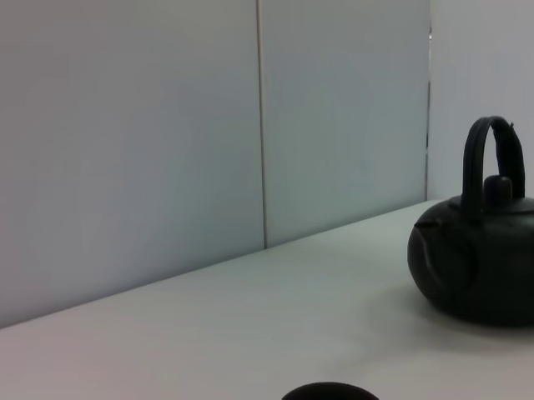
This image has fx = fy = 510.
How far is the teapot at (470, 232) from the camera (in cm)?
38.2
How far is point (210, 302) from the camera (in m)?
0.454
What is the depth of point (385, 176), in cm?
80.0
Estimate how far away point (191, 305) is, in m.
0.449
